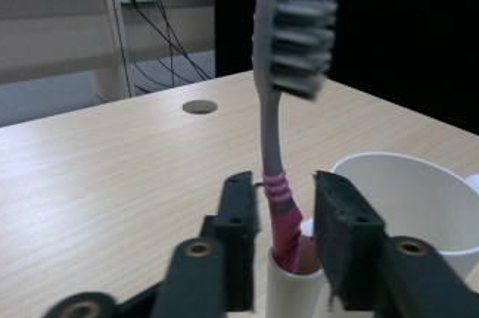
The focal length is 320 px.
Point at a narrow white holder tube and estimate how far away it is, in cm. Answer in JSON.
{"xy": [292, 292], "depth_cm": 11.6}
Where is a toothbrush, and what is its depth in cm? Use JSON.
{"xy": [292, 34], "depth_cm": 7.2}
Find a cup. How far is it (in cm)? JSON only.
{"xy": [432, 208], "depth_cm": 18.0}
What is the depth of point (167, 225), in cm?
25.9
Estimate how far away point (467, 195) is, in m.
0.16
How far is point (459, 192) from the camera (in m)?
0.17
